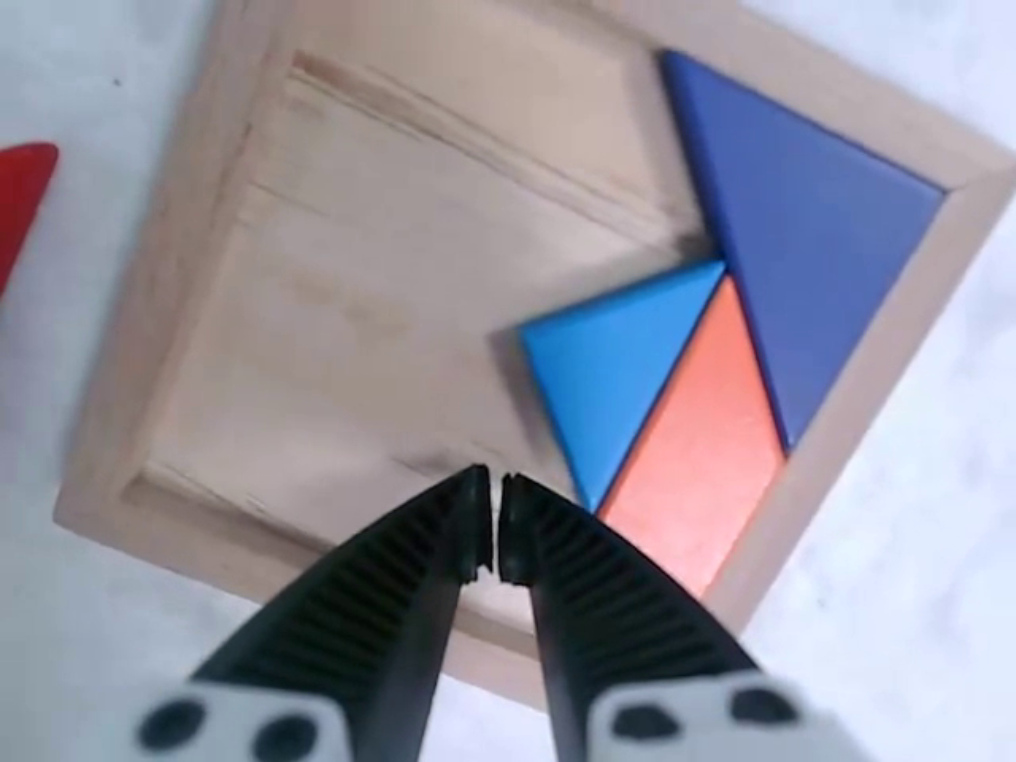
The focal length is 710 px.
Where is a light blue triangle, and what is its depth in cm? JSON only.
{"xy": [610, 357], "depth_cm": 11.3}
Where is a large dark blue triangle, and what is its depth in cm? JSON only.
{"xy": [812, 254], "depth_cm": 11.0}
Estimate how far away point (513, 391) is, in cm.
12.2
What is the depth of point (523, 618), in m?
0.133
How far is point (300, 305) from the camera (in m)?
0.119
